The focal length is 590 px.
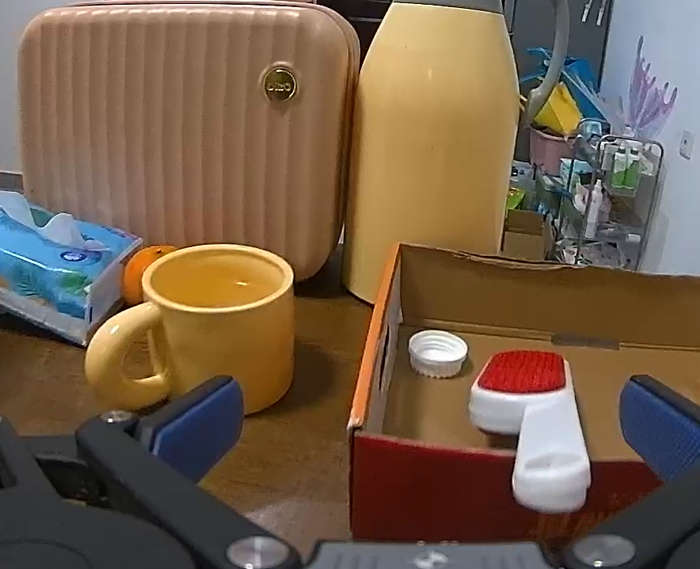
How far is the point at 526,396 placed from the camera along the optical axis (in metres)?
0.278

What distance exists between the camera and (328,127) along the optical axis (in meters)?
0.448

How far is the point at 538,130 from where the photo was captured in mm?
2634

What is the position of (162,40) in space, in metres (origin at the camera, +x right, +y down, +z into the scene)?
(-0.154, -0.188, 0.426)

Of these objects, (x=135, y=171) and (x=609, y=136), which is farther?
(x=609, y=136)

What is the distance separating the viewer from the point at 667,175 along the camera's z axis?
71.08 inches

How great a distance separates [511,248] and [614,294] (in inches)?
68.43

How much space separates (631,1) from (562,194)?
3.254 feet

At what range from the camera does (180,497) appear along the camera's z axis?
0.076 metres

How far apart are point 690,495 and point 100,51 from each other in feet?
1.630

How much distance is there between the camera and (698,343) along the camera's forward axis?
442 millimetres

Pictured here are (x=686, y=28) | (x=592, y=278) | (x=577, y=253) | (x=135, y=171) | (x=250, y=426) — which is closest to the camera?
(x=250, y=426)

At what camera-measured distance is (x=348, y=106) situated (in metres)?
0.462

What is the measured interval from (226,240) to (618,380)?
0.334 m

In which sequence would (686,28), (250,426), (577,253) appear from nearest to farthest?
(250,426) → (686,28) → (577,253)

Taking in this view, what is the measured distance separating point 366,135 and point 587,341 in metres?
0.245

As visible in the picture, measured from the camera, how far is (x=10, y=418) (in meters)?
0.330

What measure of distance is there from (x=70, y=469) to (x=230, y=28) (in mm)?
399

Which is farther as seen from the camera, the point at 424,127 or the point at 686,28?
the point at 686,28

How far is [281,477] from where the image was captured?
0.316 metres

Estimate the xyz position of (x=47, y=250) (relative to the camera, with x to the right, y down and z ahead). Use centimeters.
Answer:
(-22.7, -2.1, 40.2)

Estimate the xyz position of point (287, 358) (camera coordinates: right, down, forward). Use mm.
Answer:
(-40, 48, 380)

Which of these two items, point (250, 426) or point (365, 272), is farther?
point (365, 272)
